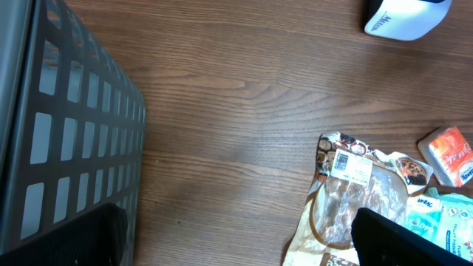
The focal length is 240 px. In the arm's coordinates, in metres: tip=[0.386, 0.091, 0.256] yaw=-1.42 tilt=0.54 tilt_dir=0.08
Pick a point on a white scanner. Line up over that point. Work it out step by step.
White scanner: at (403, 19)
Where the gripper would land: (229, 170)
Error right in the image ≈ 0.237 m
Error up in the image ≈ 0.214 m
Image right, in the arm's axes = (cos(yaw), sin(yaw)) = (cos(-1.42), sin(-1.42)) = (0.150, -0.989)
Image up, in the arm's axes = (-sin(yaw), cos(yaw)) = (0.989, 0.150)
Move = error right * image right + error up * image up = 0.237 * (0.150, -0.989) + 0.214 * (0.989, 0.150) = (0.247, -0.202) m
Target = tip + move = (0.386, 0.091) + (0.247, -0.202) = (0.633, -0.111) m
Distance to move = sqrt(0.247^2 + (-0.202)^2) = 0.319 m
Lined up before the move (within 0.02 m)? 0.319 >= 0.02, so no
